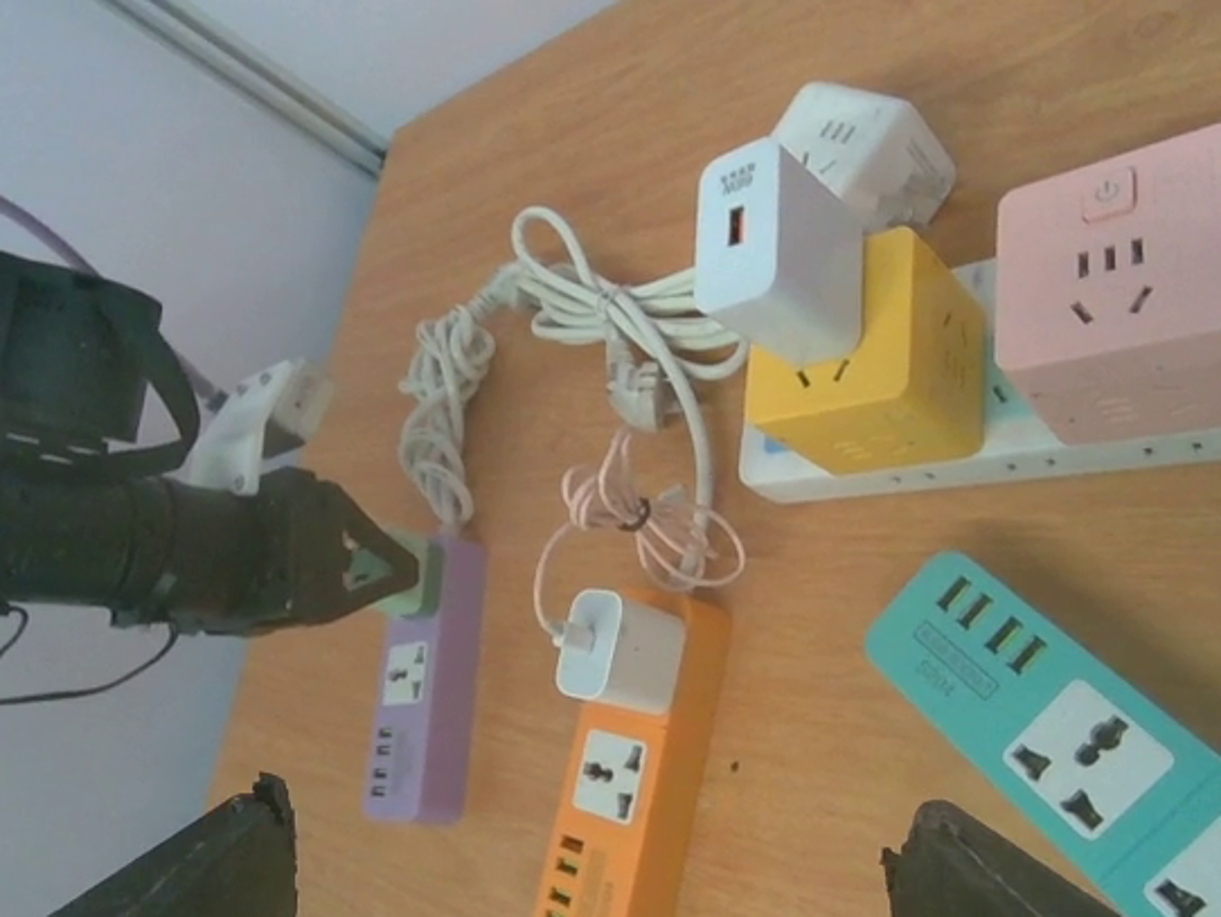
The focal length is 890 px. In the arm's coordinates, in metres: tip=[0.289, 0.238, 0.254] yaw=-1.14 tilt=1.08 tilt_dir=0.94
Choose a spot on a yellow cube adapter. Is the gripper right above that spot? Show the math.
Yellow cube adapter: at (897, 404)
Where the gripper would land: (1154, 906)
Offset right in the image ≈ -0.018 m
Offset up in the image ≈ 0.140 m
Image right, in the arm's axes = (cos(yaw), sin(yaw)) = (cos(-1.14), sin(-1.14)) = (0.418, -0.909)
Image up, in the arm's axes = (-sin(yaw), cos(yaw)) = (0.909, 0.418)
Move = offset right · image right + offset up · image up = -0.018 · (0.418, -0.909) + 0.140 · (0.909, 0.418) = (0.120, 0.075) m
Target = tip + move = (0.289, 0.238) + (0.120, 0.075) = (0.409, 0.313) m
Distance to move = √(0.120² + 0.075²) = 0.142 m
Lined up (within 0.02 m)? 0.142 ≥ 0.02, so no
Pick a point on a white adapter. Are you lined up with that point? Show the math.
White adapter: at (622, 647)
Where the gripper would land: (1154, 906)
Offset right in the image ≈ -0.143 m
Offset up in the image ≈ 0.093 m
Image right, in the arm's axes = (cos(yaw), sin(yaw)) = (cos(-1.14), sin(-1.14)) = (0.418, -0.909)
Image up, in the arm's axes = (-sin(yaw), cos(yaw)) = (0.909, 0.418)
Move = offset right · image right + offset up · image up = -0.143 · (0.418, -0.909) + 0.093 · (0.909, 0.418) = (0.025, 0.169) m
Target = tip + move = (0.289, 0.238) + (0.025, 0.169) = (0.314, 0.407) m
Distance to move = √(0.025² + 0.169²) = 0.171 m
Lined up (within 0.02 m)? 0.171 ≥ 0.02, so no
